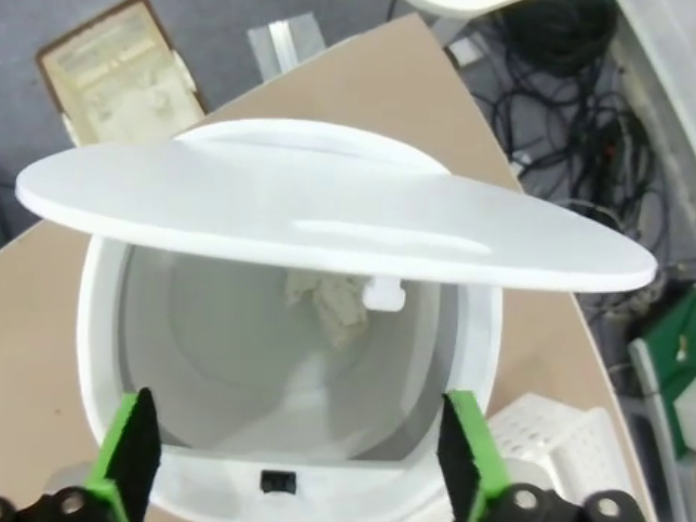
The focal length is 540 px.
I need the actual distance from the surface at <649, 147> to the surface at <80, 404>, not the on-screen one. (in m) Reply in plain English. Straight-line distance, the surface at <649, 147> to the surface at <80, 404>: 1.494 metres.
Which is further off, the surface at <264, 295> or the surface at <671, 371>? Use a full sentence. Of the surface at <264, 295> and the surface at <671, 371>, the more remote from the camera is the surface at <671, 371>.
depth from camera for the surface at <477, 465>
(in m) Use a full sentence. Along the camera's viewing axis, the surface at <477, 465> is 0.104 metres out.
From the camera, how far is the surface at <547, 373>? (in m) Use a full sentence. From the viewpoint of this photo, the surface at <547, 373> is 0.322 metres away.
Please give distance of the surface at <264, 295> from the surface at <477, 465>. (in m) Use a full sentence. The actual distance between the surface at <264, 295> and the surface at <477, 465> is close to 0.197 metres.
Which has the larger depth value, the surface at <80, 404> or the surface at <296, 490>? Use a full sentence. Of the surface at <80, 404> and the surface at <296, 490>, the one farther from the camera is the surface at <80, 404>.
